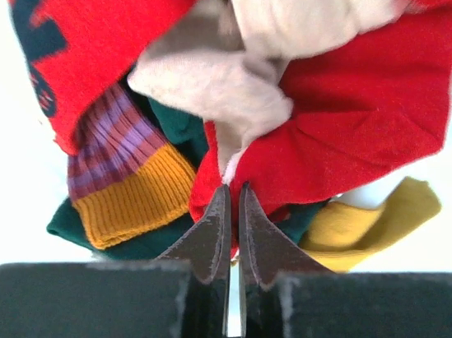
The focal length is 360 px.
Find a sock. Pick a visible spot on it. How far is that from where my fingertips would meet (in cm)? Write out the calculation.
Where the fingertips would meet: at (235, 194), depth ≈ 14.9 cm
Sock: at (130, 176), depth ≈ 21.7 cm
Forward = object depth - fingertip depth = 21.7 - 14.9 = 6.8 cm
Right of the fingertips ≈ -6.5 cm
Down from the fingertips ≈ -0.3 cm
Total distance = √(forward² + right² + down²) = √(6.8² + (-6.5)² + (-0.3)²) = 9.4 cm
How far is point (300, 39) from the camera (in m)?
0.147
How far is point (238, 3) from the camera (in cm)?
14.2
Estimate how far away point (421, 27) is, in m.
0.149
